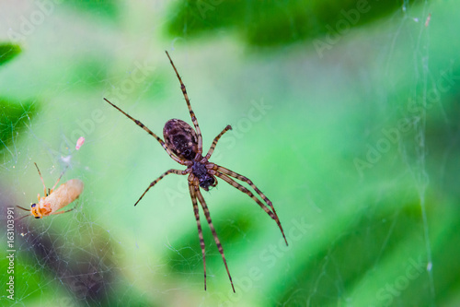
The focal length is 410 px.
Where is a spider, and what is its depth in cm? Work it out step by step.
Pixel: (200, 169)
Opposite edges: (166, 51), (233, 290)
Apparent size = √((233 - 166)² + (290 - 51)²) = 248 px
True size ≈ 2.1 cm
Distance from the camera = focal length · true size / apparent size = 410 · 2.1 / 248 = 3.5 cm
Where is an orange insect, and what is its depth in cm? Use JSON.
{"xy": [55, 197], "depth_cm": 3.6}
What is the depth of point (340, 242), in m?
0.039
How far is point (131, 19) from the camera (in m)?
0.041
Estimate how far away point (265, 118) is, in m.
0.041
